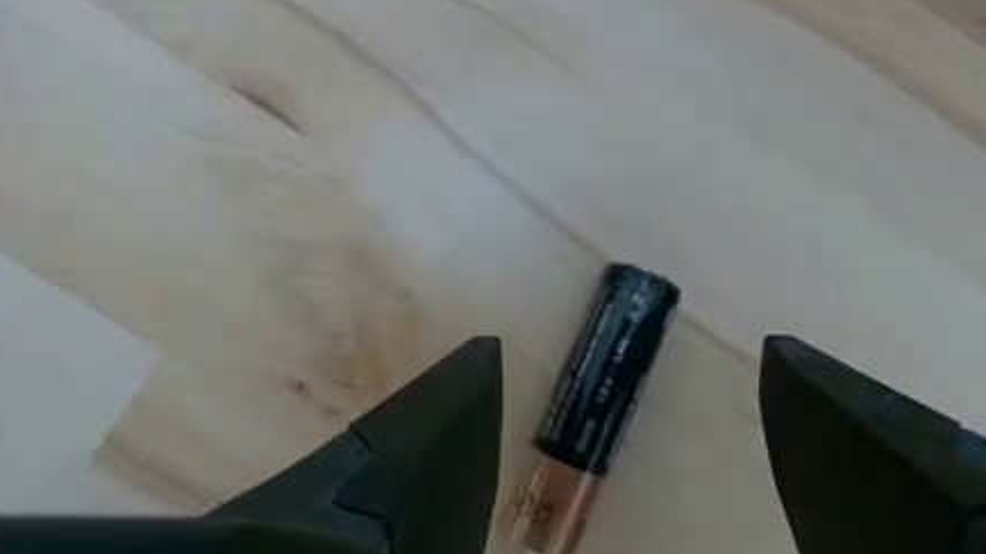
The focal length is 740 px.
Please estimate how far the copper-and-black battery at (612, 355) lies ahead of the gripper tips along its pointing axis. (in centimeters) 1.2
Which way is the copper-and-black battery at (612, 355) from the fingertips, left or right, and how far (centimeters)? left: 0.2
